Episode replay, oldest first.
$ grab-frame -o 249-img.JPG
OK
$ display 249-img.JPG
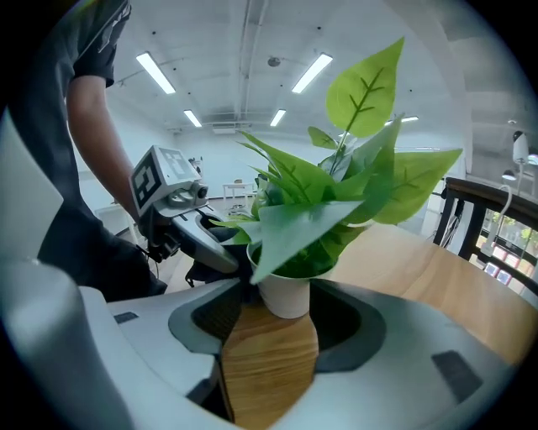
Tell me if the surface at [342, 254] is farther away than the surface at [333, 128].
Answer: no
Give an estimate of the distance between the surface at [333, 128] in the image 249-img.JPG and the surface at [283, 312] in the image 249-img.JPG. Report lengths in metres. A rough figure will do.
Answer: approximately 6.23 m
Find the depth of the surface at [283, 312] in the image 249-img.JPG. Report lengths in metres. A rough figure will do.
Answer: approximately 0.15 m
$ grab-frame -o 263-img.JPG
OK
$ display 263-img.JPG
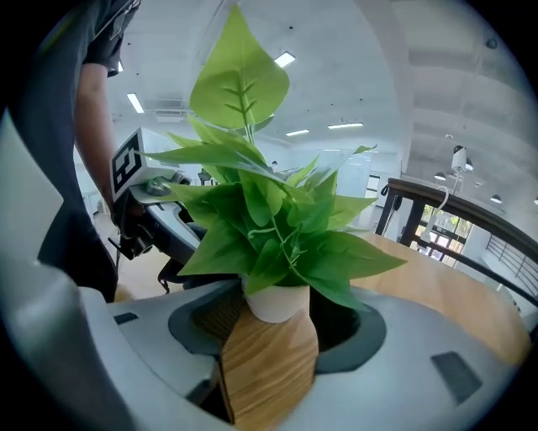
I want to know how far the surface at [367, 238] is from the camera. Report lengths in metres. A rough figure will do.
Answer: approximately 0.45 m
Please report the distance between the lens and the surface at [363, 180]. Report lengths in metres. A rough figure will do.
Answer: approximately 3.96 m
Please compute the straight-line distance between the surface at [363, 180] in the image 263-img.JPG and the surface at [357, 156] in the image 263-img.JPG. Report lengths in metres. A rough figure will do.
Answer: approximately 0.97 m
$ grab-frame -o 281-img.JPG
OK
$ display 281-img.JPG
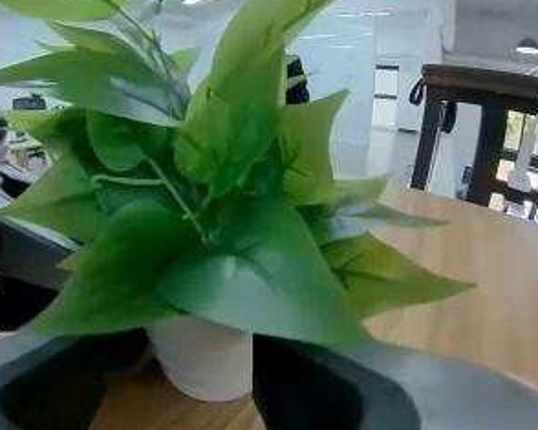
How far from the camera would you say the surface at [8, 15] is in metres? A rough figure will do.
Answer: approximately 2.41 m
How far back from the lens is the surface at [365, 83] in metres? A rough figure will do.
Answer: approximately 4.60 m
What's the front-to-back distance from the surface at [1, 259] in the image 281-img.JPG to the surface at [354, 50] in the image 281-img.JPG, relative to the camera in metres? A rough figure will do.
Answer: approximately 4.37 m
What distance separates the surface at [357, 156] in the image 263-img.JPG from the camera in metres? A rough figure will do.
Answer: approximately 3.98 m
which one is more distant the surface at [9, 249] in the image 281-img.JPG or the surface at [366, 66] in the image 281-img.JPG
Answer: the surface at [366, 66] in the image 281-img.JPG
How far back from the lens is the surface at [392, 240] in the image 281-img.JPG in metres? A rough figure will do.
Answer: approximately 0.41 m
